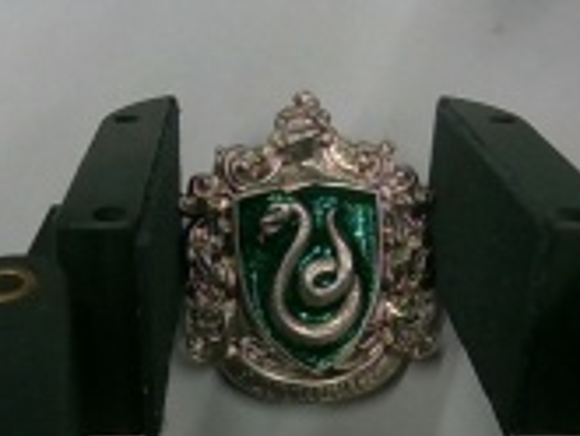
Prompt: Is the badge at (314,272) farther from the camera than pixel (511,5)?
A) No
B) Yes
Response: A

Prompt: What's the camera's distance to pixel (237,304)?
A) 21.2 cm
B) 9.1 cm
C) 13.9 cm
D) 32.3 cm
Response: B

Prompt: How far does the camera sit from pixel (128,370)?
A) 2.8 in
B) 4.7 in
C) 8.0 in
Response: A

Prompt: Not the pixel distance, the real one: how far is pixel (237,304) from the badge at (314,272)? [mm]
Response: 10 mm

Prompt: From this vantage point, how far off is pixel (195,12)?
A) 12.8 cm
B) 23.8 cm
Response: A

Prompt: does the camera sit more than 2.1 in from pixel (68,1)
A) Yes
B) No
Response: A

